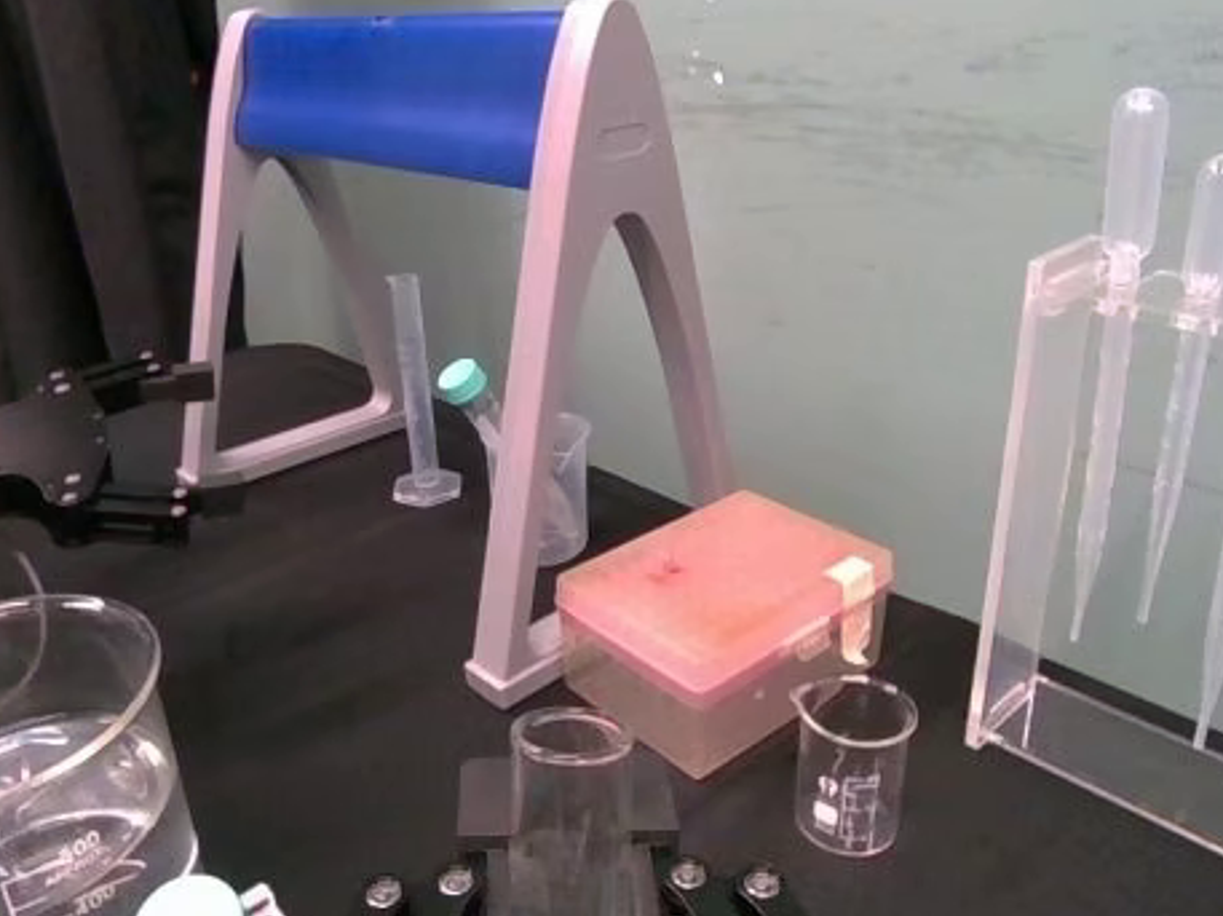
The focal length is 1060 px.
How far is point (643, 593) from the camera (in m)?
0.420
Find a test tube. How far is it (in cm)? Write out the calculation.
Position in the image: (571, 895)
Edges: (509, 855), (624, 855)
Apparent span = 624 − 509 = 115 px
Actual span ≈ 1.6 cm
Depth = focal length × actual span / apparent span = 1060 × 1.6 / 115 = 14.7 cm
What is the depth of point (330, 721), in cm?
44.1
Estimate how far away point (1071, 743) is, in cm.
39.4
